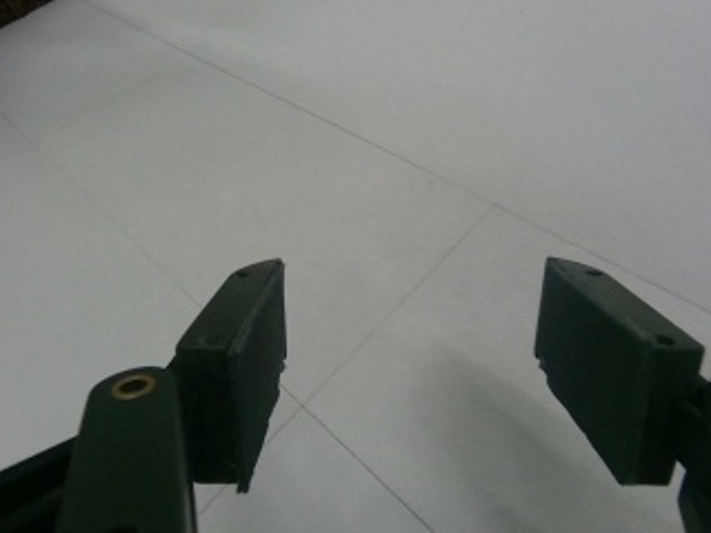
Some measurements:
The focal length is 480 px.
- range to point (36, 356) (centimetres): 16.8
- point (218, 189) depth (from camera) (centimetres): 19.9
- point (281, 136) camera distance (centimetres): 21.2
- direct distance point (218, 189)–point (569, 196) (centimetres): 13.5
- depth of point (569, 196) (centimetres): 16.3
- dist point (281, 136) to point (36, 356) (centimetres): 12.5
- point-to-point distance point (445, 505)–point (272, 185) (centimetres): 13.2
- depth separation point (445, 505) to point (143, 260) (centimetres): 6.7
